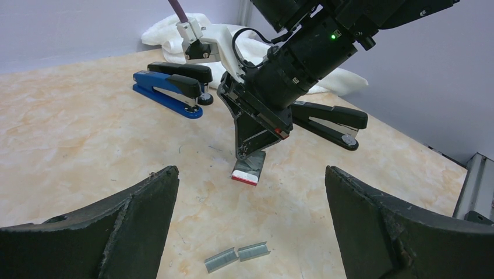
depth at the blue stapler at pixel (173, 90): 45 cm
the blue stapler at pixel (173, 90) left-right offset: left by 14 cm
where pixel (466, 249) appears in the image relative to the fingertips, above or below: below
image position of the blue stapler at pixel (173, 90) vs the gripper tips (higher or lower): higher
